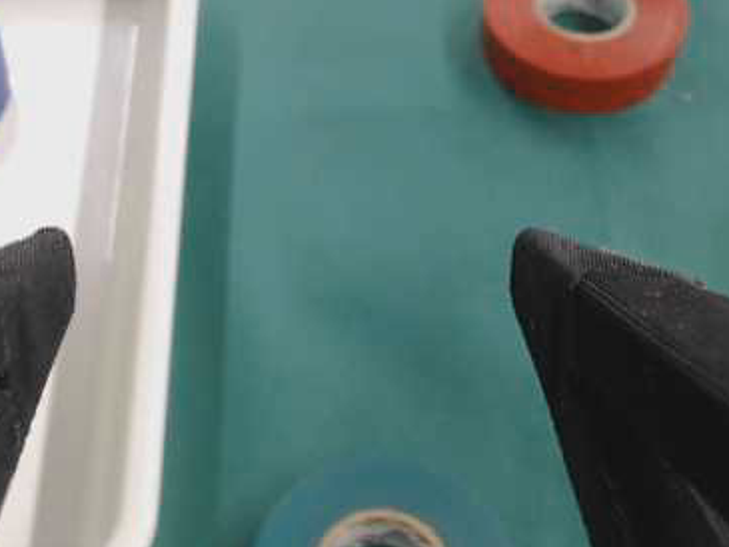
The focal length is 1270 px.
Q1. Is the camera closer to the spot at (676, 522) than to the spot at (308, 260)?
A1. yep

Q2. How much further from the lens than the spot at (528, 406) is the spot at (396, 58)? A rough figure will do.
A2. 8 cm

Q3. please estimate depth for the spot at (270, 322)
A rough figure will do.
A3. 42 cm

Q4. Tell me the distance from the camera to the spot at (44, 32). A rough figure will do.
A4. 48 cm

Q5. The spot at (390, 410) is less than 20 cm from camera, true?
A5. nope

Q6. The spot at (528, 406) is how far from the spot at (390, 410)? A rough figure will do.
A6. 4 cm

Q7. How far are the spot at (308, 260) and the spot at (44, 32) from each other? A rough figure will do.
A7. 15 cm

